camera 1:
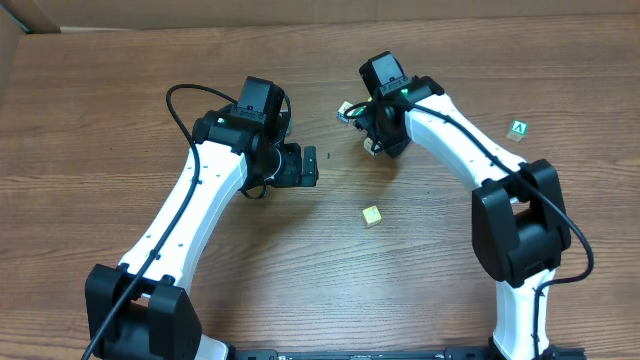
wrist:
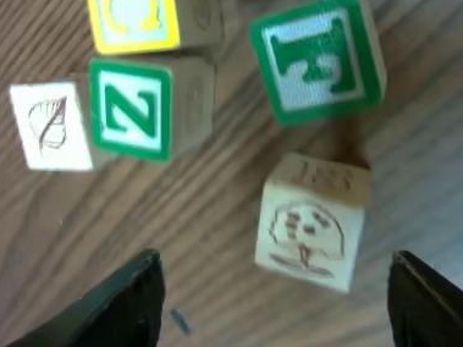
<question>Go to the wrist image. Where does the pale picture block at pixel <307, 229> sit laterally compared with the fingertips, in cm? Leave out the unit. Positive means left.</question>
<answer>-1.0</answer>
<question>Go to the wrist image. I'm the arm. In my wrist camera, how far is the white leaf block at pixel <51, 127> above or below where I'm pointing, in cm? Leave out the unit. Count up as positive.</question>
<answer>1.4</answer>
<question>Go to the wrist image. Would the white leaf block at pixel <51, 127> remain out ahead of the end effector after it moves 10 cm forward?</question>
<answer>Nope</answer>
